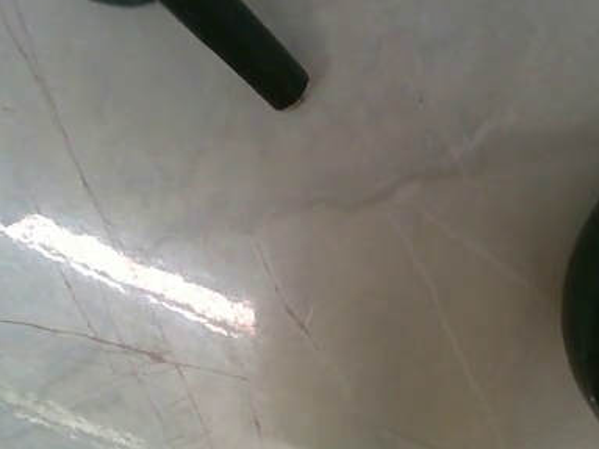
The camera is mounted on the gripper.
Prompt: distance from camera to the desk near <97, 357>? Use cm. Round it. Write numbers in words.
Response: ten centimetres

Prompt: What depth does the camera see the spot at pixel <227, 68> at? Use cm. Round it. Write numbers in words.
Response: eight centimetres

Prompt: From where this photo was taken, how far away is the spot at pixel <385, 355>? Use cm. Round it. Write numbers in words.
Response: nine centimetres

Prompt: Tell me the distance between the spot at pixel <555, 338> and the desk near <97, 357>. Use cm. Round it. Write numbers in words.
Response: seven centimetres

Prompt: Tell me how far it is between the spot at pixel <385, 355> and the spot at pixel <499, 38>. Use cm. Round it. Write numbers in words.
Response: five centimetres

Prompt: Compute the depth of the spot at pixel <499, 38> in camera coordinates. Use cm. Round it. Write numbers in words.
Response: seven centimetres

